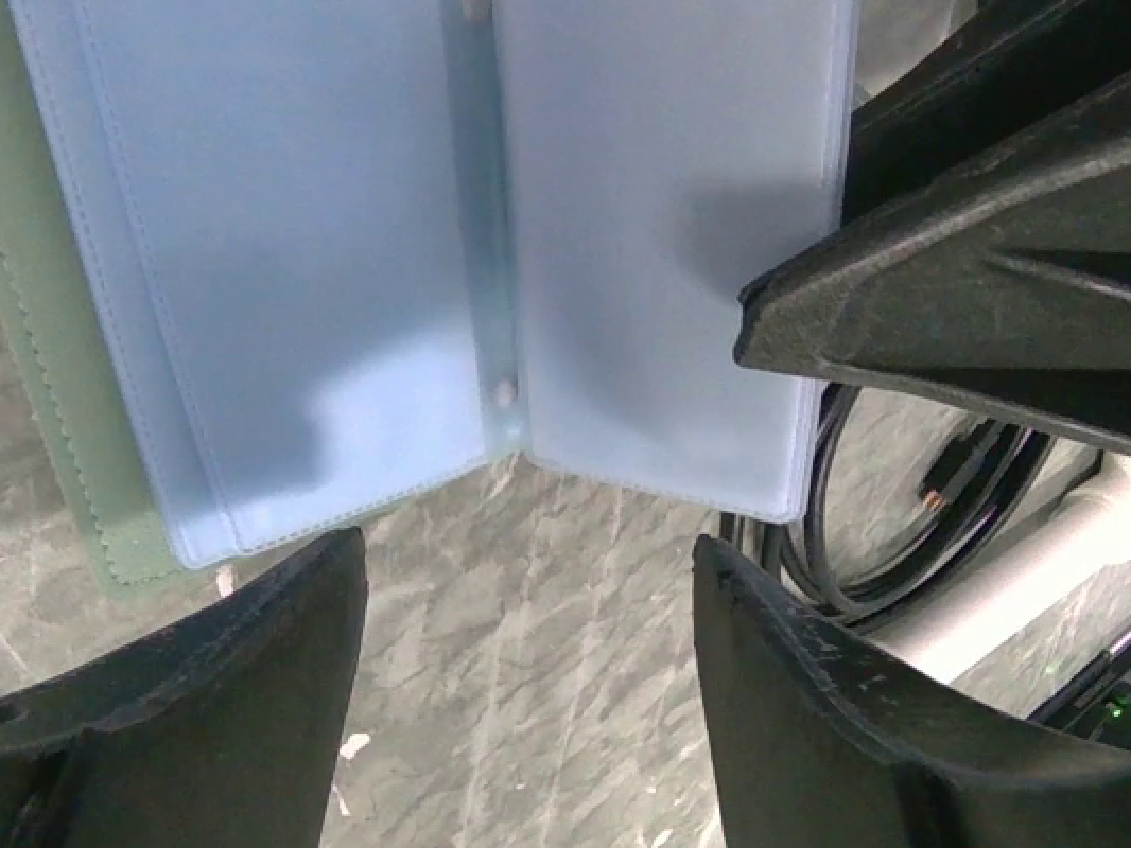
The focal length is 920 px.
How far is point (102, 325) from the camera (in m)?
0.136
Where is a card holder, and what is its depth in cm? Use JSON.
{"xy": [444, 157], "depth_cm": 15.7}
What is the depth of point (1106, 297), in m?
0.133
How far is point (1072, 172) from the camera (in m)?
0.118
